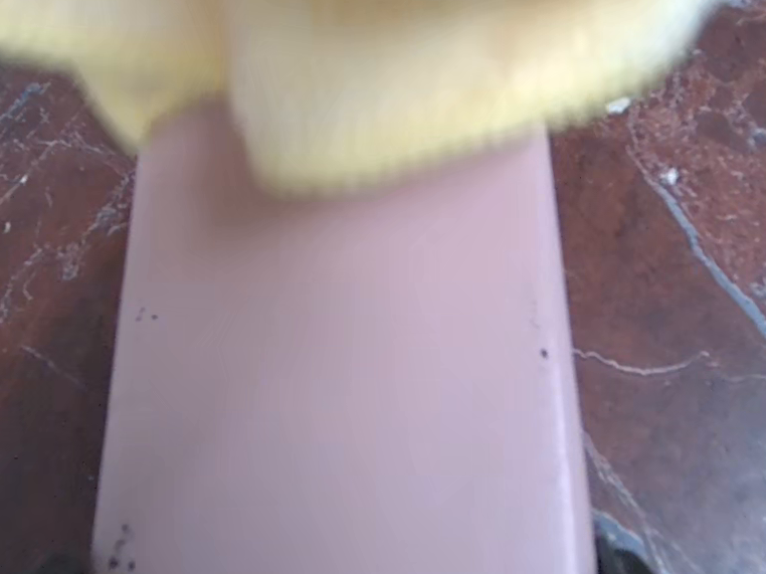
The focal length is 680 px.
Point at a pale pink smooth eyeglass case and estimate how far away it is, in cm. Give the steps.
Position in the image: (341, 442)
Opposite edges: (102, 459), (584, 459)
Span in pixels = 584 - 102 = 482 px
Physical span ~ 6.3 cm
Distance from the camera = focal length * physical span / span in pixels = 680 * 6.3 / 482 = 8.9 cm
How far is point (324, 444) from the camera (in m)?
0.088
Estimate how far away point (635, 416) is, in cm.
11.9
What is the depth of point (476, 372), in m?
0.088
